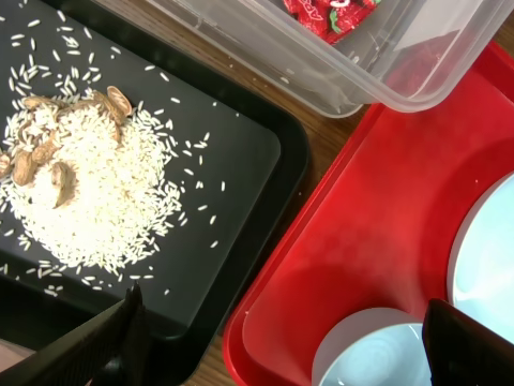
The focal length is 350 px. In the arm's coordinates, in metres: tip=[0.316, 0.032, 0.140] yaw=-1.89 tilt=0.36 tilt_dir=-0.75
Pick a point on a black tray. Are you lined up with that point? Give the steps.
Black tray: pixel (1, 306)
Where the gripper would land: (251, 217)
Gap right in the picture ≈ -0.149 m
Gap up in the picture ≈ -0.048 m
Picture right, in the arm's axes = (cos(yaw), sin(yaw)) = (cos(-1.89), sin(-1.89)) = (-0.314, -0.949)
Picture up, in the arm's axes = (-sin(yaw), cos(yaw)) = (0.949, -0.314)
Move = gap right × picture right + gap up × picture up = -0.149 × (-0.314, -0.949) + (-0.048) × (0.949, -0.314) = (0.001, 0.156) m
New position = tip + move = (0.316, 0.032) + (0.001, 0.156) = (0.317, 0.188) m
Length of the move = √(0.001² + 0.156²) = 0.156 m
Lined up (within 0.02 m)? 0.156 ≥ 0.02, so no
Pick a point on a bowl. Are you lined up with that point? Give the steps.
Bowl: pixel (369, 352)
Where the gripper would land: (251, 217)
Gap right in the picture ≈ 0.093 m
Gap up in the picture ≈ -0.110 m
Picture right, in the arm's axes = (cos(yaw), sin(yaw)) = (cos(-1.89), sin(-1.89)) = (-0.314, -0.949)
Picture up, in the arm's axes = (-sin(yaw), cos(yaw)) = (0.949, -0.314)
Move = gap right × picture right + gap up × picture up = 0.093 × (-0.314, -0.949) + (-0.110) × (0.949, -0.314) = (-0.134, -0.054) m
New position = tip + move = (0.316, 0.032) + (-0.134, -0.054) = (0.182, -0.022) m
Length of the move = √((-0.134)² + (-0.054)²) = 0.144 m
Lined up (within 0.02 m)? 0.144 ≥ 0.02, so no
